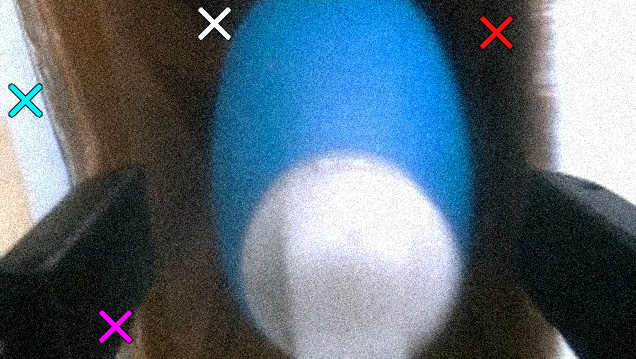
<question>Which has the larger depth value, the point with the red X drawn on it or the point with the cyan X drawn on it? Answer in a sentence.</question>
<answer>The point with the cyan X drawn on it is farther.</answer>
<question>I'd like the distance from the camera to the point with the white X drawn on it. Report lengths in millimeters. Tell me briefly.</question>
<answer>247mm, roughly.</answer>
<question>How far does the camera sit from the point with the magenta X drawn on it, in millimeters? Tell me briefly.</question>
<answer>Estimated at 82mm.</answer>
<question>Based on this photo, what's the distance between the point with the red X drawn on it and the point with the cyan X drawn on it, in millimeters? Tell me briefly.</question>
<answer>Around 247mm.</answer>
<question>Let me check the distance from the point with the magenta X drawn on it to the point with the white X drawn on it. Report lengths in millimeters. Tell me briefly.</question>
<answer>Somewhere around 193mm.</answer>
